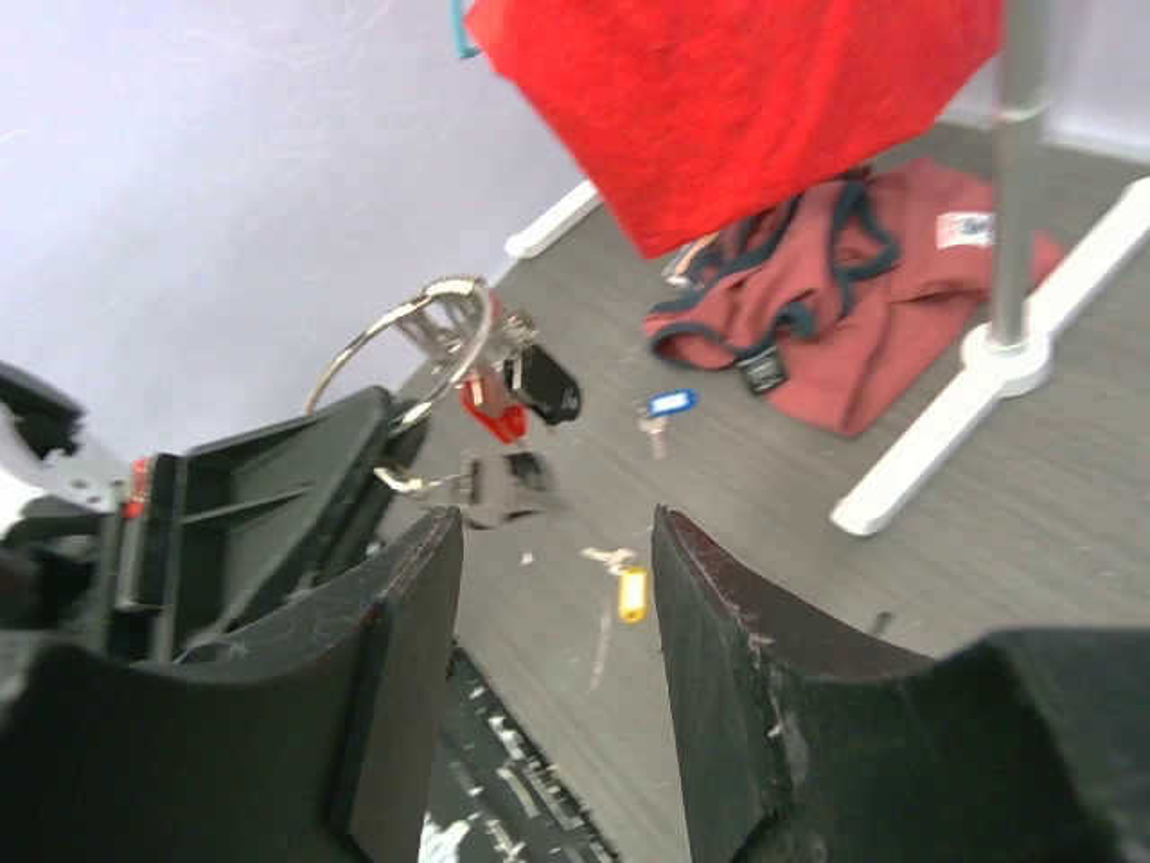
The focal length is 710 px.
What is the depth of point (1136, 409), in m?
0.50
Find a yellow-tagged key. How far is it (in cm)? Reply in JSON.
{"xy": [628, 594], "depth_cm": 60.6}
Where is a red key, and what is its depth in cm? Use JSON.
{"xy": [486, 409], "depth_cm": 23.9}
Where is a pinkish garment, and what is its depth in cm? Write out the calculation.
Pixel: (845, 333)
Opposite edges: (742, 375), (949, 168)
Apparent size = sqrt((949 - 742)^2 + (375 - 168)^2) = 293 px
Physical size ≈ 25.2 cm
Depth = focal length * physical size / apparent size = 710 * 25.2 / 293 = 61.1 cm
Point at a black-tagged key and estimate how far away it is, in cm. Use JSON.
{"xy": [547, 383], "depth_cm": 24.2}
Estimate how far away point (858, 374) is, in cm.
58.0
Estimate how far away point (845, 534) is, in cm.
55.2
